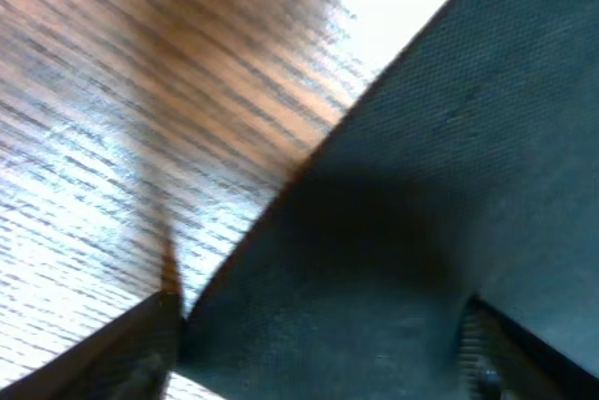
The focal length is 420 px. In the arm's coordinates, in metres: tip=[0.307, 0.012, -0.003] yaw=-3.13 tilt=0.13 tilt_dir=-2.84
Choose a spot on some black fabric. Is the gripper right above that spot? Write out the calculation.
Black fabric: at (520, 179)
Going straight down, the gripper lands at: (317, 308)
Error right in the picture ≈ 0.043 m
Error up in the picture ≈ 0.030 m
Picture right, in the arm's axes = (cos(yaw), sin(yaw)) = (cos(-3.13), sin(-3.13)) = (-1.000, -0.012)
Picture up, in the arm's axes = (-sin(yaw), cos(yaw)) = (0.012, -1.000)
Move = error right × picture right + error up × picture up = 0.043 × (-1.000, -0.012) + 0.030 × (0.012, -1.000) = (-0.043, -0.031) m
New position = tip + move = (0.307, 0.012) + (-0.043, -0.031) = (0.264, -0.019) m
Length of the move = √((-0.043)² + (-0.031)²) = 0.053 m
Lined up (within 0.02 m)? 0.053 ≥ 0.02, so no
